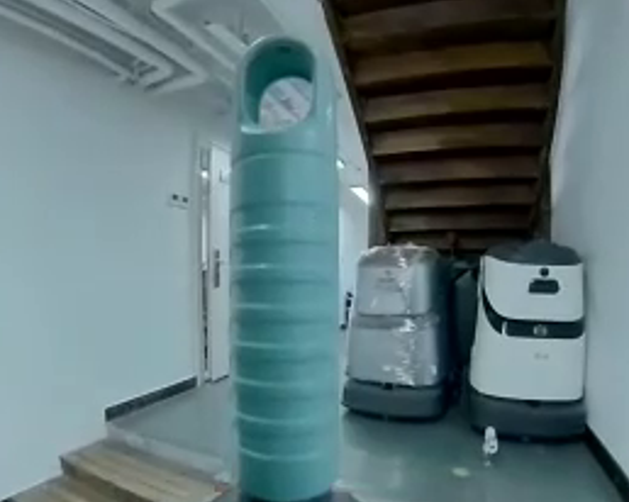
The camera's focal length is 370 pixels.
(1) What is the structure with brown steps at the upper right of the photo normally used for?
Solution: It is normally used for walking up or down between floors.
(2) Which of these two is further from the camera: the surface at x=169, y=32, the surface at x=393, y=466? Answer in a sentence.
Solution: It's the surface at x=169, y=32.
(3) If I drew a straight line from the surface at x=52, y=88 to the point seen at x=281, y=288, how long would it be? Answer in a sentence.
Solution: I get 2.36 m.
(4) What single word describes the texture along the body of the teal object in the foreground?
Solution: Ribbed
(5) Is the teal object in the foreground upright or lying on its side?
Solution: The teal object is upright.
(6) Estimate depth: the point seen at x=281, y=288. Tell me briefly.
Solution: Somewhere near 0.08 m.
